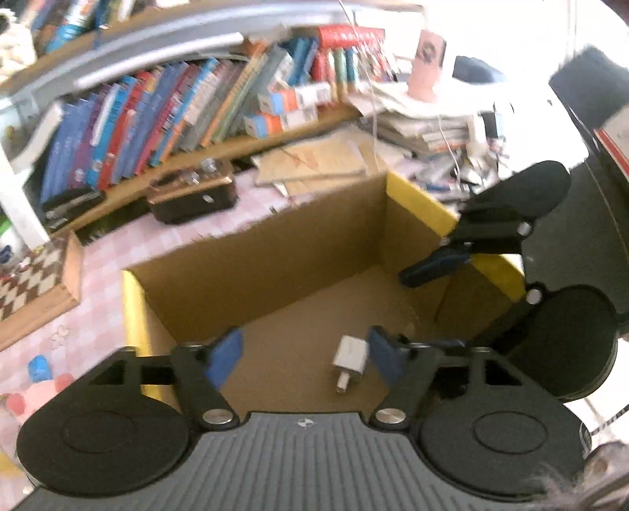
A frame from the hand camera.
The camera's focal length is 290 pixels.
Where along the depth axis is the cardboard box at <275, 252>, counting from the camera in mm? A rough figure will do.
241
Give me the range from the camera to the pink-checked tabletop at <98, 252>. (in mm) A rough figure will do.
395
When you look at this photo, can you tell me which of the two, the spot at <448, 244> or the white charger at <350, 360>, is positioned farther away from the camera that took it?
white charger at <350, 360>
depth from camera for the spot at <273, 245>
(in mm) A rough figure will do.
235
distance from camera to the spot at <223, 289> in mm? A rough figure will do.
240
